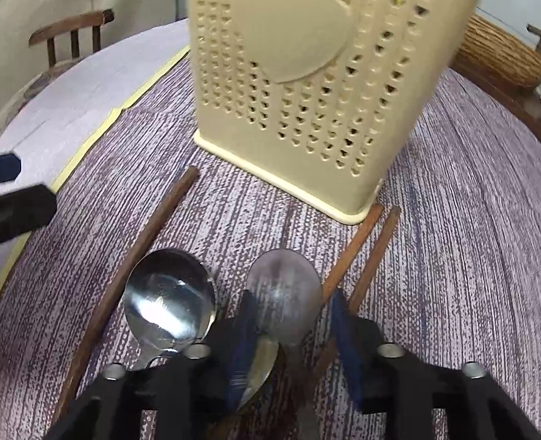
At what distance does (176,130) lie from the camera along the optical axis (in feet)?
0.660

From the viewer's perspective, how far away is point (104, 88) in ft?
0.782

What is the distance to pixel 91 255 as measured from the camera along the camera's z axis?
0.135 meters

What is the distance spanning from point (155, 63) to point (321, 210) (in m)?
0.261

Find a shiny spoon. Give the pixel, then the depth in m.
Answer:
[171, 296], 0.108 m

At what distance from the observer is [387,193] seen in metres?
0.184

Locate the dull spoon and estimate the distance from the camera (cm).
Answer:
(286, 296), 11.9 cm

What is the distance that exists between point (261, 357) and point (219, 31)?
0.150m

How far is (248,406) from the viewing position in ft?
0.332

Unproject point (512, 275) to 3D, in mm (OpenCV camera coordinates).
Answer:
(180, 41, 153)

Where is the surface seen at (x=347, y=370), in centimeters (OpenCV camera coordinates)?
(2.4, 4.8, 7.9)

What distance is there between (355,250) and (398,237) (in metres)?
0.034

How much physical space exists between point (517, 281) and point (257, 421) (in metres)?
0.202

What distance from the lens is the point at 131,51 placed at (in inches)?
11.72

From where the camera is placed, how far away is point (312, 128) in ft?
0.441

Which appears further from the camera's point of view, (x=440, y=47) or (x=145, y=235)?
(x=145, y=235)

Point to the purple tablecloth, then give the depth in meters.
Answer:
[499,250], 0.165 meters

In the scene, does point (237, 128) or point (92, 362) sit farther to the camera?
point (237, 128)

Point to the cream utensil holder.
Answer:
(314,79)

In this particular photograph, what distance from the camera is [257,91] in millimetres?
136

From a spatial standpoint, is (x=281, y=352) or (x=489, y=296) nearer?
(x=281, y=352)
